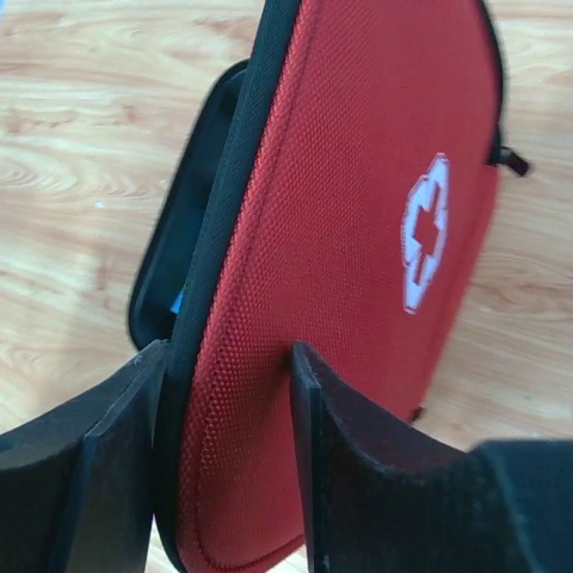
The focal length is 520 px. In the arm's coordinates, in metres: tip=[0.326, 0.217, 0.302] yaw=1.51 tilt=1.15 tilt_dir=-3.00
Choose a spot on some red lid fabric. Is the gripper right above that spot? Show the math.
Red lid fabric: at (369, 203)
Where the gripper would land: (394, 388)
Gap right in the picture ≈ 0.037 m (measured in the arm's xy plane; from this camera angle, the point appears left of the landing spot)
Gap up in the picture ≈ 0.048 m
Picture right, in the arm's axes = (cos(yaw), sin(yaw)) = (cos(1.51), sin(1.51)) = (0.061, 0.998)
Picture up, in the arm's axes = (-sin(yaw), cos(yaw)) = (-0.998, 0.061)
Move = gap right · picture right + gap up · picture up = 0.037 · (0.061, 0.998) + 0.048 · (-0.998, 0.061) = (-0.046, 0.040) m
Target = tip + move = (0.326, 0.217) + (-0.046, 0.040) = (0.280, 0.257) m
Distance to move = √((-0.046)² + 0.040²) = 0.061 m
Lined up (within 0.02 m)? 0.061 ≥ 0.02, so no
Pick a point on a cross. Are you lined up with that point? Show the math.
Cross: at (425, 232)
Where the gripper would land: (394, 388)
Gap right in the picture ≈ 0.049 m
Gap up in the picture ≈ 0.058 m
Picture right, in the arm's axes = (cos(yaw), sin(yaw)) = (cos(1.51), sin(1.51)) = (0.061, 0.998)
Picture up, in the arm's axes = (-sin(yaw), cos(yaw)) = (-0.998, 0.061)
Move = gap right · picture right + gap up · picture up = 0.049 · (0.061, 0.998) + 0.058 · (-0.998, 0.061) = (-0.055, 0.052) m
Target = tip + move = (0.326, 0.217) + (-0.055, 0.052) = (0.271, 0.269) m
Distance to move = √((-0.055)² + 0.052²) = 0.076 m
Lined up (within 0.02 m)? 0.076 ≥ 0.02, so no
